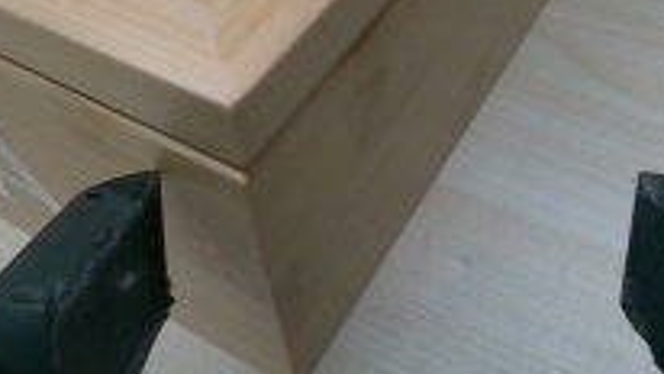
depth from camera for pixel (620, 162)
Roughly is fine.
Pixel (620, 162) sits about 18 cm away.
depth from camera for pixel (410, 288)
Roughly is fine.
Pixel (410, 288) sits about 16 cm away.
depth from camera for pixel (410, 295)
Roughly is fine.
Pixel (410, 295) sits about 16 cm away.
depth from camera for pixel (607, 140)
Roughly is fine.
Pixel (607, 140) sits about 18 cm away.
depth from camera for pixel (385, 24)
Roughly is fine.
Pixel (385, 24) sits about 11 cm away.
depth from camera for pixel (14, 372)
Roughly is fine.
Pixel (14, 372) sits about 6 cm away.
